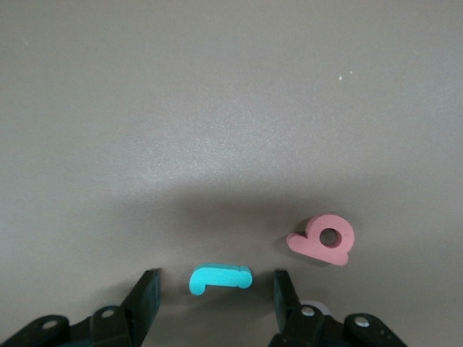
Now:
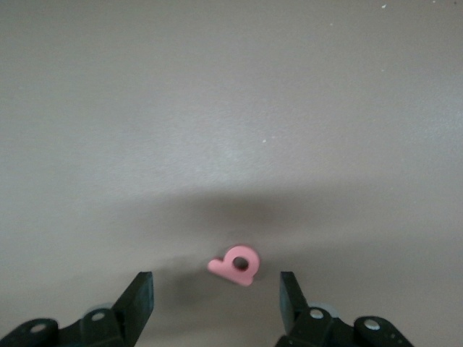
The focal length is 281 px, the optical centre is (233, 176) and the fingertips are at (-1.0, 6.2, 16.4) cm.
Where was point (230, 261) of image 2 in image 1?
[317, 235]
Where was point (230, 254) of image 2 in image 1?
[316, 227]
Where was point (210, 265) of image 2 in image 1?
[292, 242]
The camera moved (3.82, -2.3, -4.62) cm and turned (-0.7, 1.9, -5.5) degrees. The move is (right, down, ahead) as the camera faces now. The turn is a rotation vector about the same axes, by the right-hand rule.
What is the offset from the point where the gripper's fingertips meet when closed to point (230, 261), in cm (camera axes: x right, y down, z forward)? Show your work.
Match in image 1: (317, 235)
Lens distortion: small
Corrected for the turn = (317, 235) rotated by (0.7, -1.9, 5.5) degrees = (301, 238)
Parallax in x = 301 - 230 = 71 px
Pixels from centre = 301 - 233 = 68 px
Depth = (focal length × move right - pixels from centre × move ahead) / parallax = (281 × 3.82 - 68 × (-4.62)) / 71 = (1073.42 - (-314.16)) / 71 = 1387.58 / 71 = 19.5 cm
Right of the camera = (x - centre x) × depth / focal length = (230 - 233) × 19.5 / 281 = -0.2 cm
Down from the camera = (y - centre y) × depth / focal length = (261 - 176) × 19.5 / 281 = 5.9 cm
Offset = (right, down, depth) - fingertips = (-0.2, 5.9, 19.5) - (-1.0, 6.2, 16.4) = (0.8, -0.3, 3.1) cm
Would the fingertips close on that exact spot? no
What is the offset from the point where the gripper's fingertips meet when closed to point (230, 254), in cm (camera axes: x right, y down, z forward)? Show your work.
Match in image 1: (316, 227)
Lens distortion: small
Corrected for the turn = (316, 227) rotated by (0.7, -1.9, 5.5) degrees = (301, 230)
Parallax in x = 301 - 230 = 71 px
Pixels from centre = 301 - 233 = 68 px
Depth = (focal length × move right - pixels from centre × move ahead) / parallax = (281 × 3.82 - 68 × (-4.62)) / 71 = (1073.42 - (-314.16)) / 71 = 1387.58 / 71 = 19.5 cm
Right of the camera = (x - centre x) × depth / focal length = (230 - 233) × 19.5 / 281 = -0.2 cm
Down from the camera = (y - centre y) × depth / focal length = (254 - 176) × 19.5 / 281 = 5.4 cm
Offset = (right, down, depth) - fingertips = (-0.2, 5.4, 19.5) - (-1.0, 6.2, 16.4) = (0.8, -0.8, 3.1) cm
Would the fingertips close on that exact spot? no
